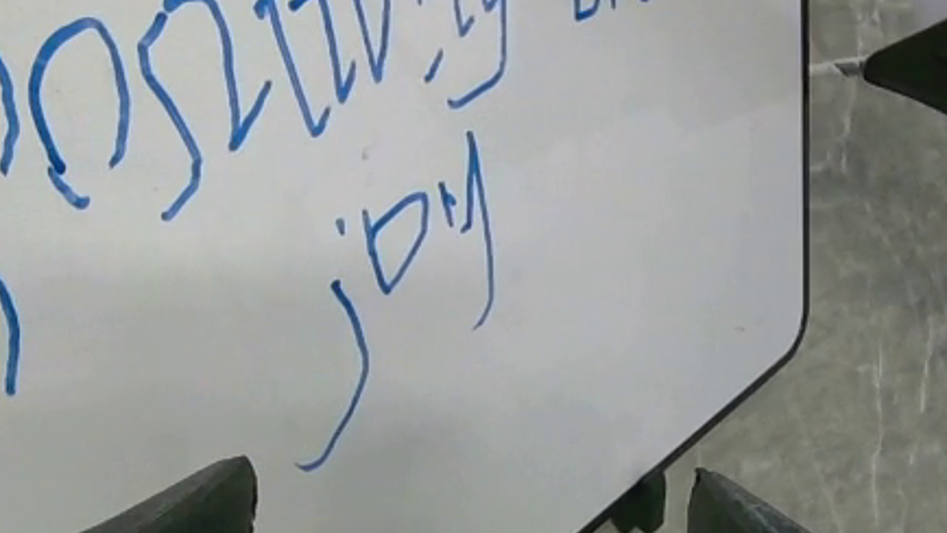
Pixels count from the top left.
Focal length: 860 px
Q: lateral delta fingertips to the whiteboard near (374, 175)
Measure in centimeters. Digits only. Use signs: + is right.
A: -3.5
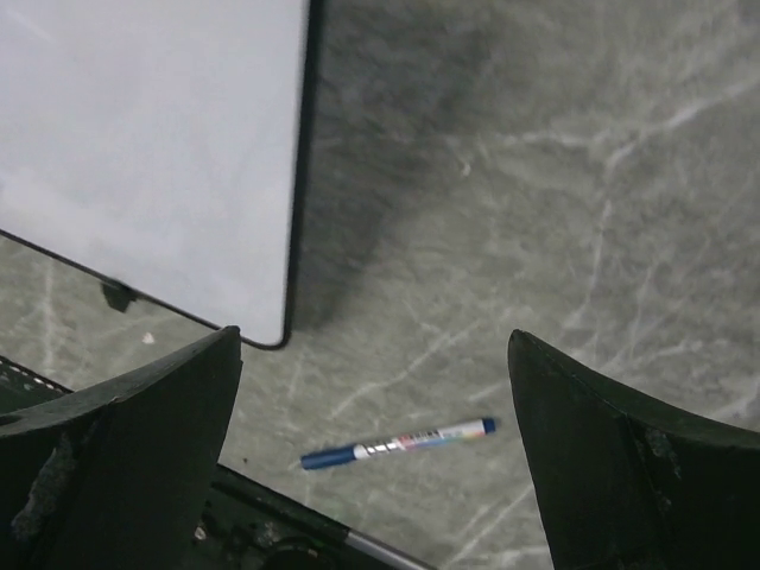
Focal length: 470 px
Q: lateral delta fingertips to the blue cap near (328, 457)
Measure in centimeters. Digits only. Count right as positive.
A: -4.0
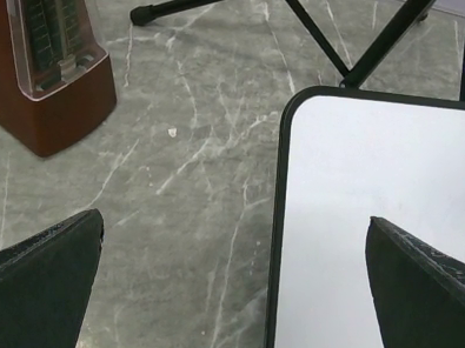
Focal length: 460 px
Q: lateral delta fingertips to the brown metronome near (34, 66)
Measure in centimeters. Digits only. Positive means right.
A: -15.2
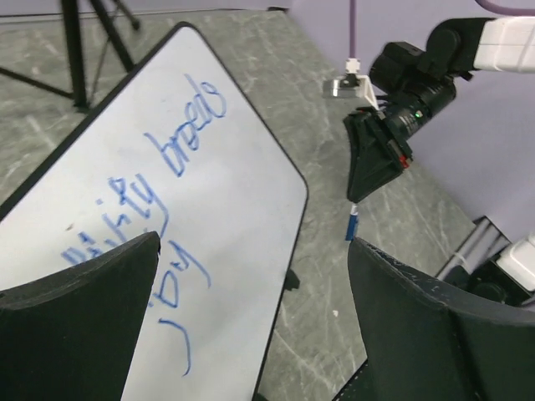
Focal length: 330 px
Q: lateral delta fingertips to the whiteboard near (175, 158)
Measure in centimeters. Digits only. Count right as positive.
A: -8.1
